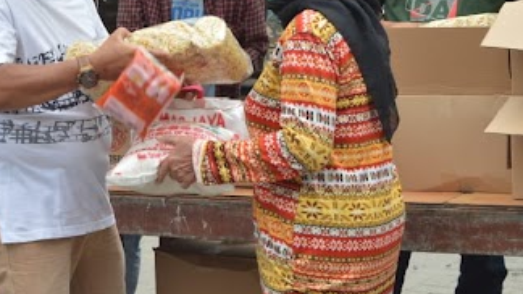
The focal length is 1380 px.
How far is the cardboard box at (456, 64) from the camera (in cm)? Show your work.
Opposite edges: (391, 59), (509, 59)
Real span ≈ 33.9 cm
Apparent span = 509 - 391 = 118 px
Distance = focal length × real span / apparent span = 1380 × 33.9 / 118 = 396.5 cm
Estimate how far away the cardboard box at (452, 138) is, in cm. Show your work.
Opposite edges: (393, 143), (508, 143)
Real span ≈ 32.9 cm
Apparent span = 508 - 393 = 115 px
Distance = focal length × real span / apparent span = 1380 × 32.9 / 115 = 394.8 cm
